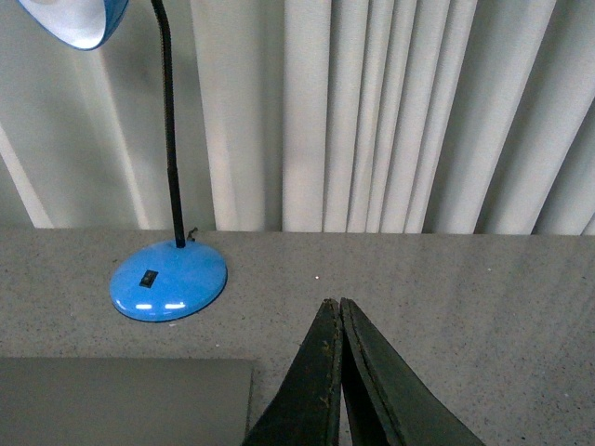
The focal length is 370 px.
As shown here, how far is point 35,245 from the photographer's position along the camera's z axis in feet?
1.721

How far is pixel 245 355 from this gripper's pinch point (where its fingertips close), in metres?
0.299

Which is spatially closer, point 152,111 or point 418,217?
point 152,111

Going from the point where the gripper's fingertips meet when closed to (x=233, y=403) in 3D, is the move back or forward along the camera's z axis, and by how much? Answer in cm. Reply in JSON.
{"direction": "forward", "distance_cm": 21.9}

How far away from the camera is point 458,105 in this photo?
48.3cm

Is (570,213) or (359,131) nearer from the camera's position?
(359,131)

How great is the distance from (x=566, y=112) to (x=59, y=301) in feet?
2.149

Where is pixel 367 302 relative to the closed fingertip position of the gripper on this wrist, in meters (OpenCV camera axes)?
(0.075, 0.066, 0.338)

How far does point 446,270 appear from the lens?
489 millimetres

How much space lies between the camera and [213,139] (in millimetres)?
485

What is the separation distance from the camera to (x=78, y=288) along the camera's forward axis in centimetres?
45.1

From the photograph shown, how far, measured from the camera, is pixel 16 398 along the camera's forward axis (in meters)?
0.321

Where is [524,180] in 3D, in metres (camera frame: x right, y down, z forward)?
(0.321, -0.066, 0.520)

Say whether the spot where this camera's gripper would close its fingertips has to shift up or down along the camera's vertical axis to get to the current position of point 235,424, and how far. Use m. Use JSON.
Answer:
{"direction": "down", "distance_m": 0.141}

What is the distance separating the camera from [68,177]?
535 mm

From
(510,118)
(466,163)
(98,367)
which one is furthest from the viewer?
(466,163)

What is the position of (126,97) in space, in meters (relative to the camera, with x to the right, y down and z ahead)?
(-0.210, -0.160, 0.451)

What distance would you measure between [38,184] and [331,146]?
1.355 ft

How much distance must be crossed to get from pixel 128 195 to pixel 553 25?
59.6 centimetres

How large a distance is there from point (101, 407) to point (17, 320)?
0.177 metres

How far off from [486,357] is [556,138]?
0.303 m

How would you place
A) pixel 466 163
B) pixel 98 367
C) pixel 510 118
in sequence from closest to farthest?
1. pixel 98 367
2. pixel 510 118
3. pixel 466 163

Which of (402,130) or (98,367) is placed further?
(402,130)

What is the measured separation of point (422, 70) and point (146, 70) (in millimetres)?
327

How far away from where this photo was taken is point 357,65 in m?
0.416

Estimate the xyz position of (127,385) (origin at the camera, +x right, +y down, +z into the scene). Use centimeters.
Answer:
(-15.3, 14.2, 33.1)

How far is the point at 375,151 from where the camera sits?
1.605ft
